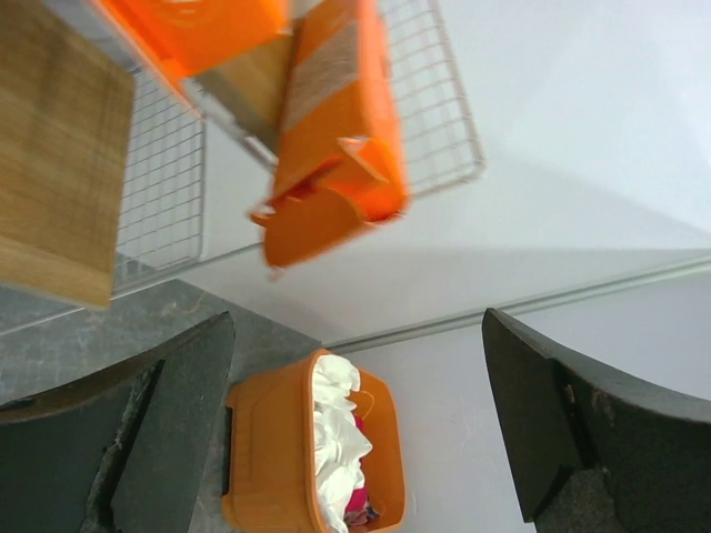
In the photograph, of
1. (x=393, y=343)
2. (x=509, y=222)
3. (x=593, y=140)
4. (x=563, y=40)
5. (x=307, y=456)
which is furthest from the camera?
(x=393, y=343)

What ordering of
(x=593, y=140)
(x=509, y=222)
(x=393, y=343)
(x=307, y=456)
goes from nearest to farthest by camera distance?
(x=593, y=140) → (x=307, y=456) → (x=509, y=222) → (x=393, y=343)

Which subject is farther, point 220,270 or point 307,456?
point 220,270

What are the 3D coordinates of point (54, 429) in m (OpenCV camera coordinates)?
(-0.045, 0.024, 0.063)

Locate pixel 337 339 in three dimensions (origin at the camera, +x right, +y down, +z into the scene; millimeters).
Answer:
(-61, 177, 1086)

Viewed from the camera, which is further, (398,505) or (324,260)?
(398,505)

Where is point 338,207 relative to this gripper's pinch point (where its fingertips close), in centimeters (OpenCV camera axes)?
(-0.5, -3.5, -3.4)

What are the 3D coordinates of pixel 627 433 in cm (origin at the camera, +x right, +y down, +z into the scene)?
(4.2, 2.6, 6.9)

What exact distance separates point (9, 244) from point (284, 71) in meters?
0.17

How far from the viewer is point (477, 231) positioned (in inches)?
26.22

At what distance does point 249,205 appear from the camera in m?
0.53

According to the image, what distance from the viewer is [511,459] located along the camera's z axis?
0.12 m

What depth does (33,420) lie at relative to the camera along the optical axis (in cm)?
6.2

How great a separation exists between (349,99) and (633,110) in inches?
18.04

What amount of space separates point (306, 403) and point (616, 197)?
0.54 meters

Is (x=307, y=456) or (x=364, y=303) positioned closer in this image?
(x=307, y=456)

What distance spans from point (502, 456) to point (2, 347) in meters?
0.85

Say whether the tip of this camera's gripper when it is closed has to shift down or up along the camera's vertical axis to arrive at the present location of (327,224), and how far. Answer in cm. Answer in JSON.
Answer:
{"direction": "up", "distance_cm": 3.0}

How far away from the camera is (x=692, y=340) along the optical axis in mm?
833

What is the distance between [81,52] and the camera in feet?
0.95

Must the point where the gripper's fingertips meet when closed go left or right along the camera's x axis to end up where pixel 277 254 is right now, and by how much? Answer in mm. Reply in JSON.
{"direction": "left", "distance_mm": 22}

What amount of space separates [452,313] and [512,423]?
2.948 feet

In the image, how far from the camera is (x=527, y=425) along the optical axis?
0.11 m

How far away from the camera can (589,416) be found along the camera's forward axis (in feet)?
0.26

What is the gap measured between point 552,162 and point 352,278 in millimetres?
372

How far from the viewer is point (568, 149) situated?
1.685ft

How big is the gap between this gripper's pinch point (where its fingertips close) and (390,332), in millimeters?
922
